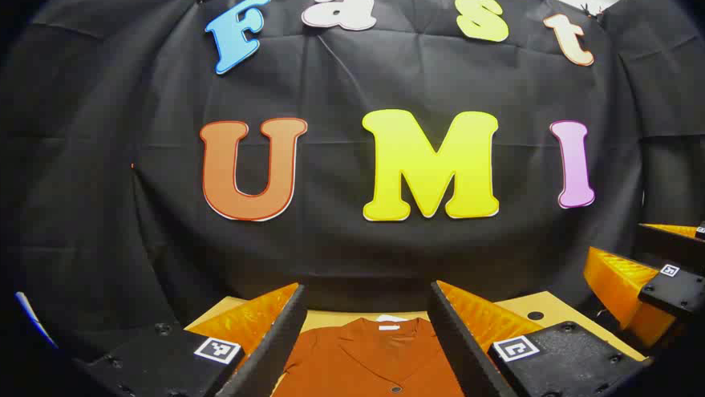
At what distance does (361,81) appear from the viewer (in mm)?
598

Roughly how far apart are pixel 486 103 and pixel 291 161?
0.55 m

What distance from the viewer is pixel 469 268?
62.9 cm

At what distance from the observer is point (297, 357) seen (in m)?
0.48

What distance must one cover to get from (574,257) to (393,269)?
2.073 ft

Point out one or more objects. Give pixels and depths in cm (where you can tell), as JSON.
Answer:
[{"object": "rust-brown buttoned shirt", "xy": [373, 385]}, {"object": "wooden table", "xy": [553, 305], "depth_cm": 56.2}]

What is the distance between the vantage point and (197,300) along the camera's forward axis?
2.326ft

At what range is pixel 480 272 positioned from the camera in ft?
2.06

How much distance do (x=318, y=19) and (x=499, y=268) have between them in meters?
0.99

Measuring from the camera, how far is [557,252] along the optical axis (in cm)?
60.3

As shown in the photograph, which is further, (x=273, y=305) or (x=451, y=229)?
(x=451, y=229)

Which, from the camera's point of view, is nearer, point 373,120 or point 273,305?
point 273,305

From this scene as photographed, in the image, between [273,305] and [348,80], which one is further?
[348,80]

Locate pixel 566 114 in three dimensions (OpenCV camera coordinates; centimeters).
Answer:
(67.7, -29.3, 56.1)

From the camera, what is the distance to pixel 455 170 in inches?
23.40

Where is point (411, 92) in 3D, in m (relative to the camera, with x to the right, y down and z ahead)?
(0.149, -0.307, 0.591)

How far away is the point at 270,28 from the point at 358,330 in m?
1.03

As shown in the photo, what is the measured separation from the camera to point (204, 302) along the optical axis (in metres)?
0.72
